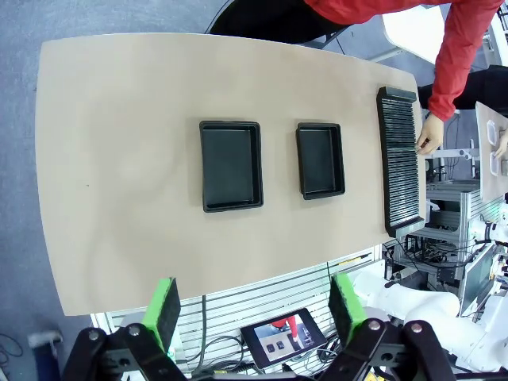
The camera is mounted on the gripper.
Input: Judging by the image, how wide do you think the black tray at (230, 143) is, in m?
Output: 0.13 m
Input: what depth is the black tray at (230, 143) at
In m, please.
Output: 0.63 m
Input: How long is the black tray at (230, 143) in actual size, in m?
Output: 0.19 m
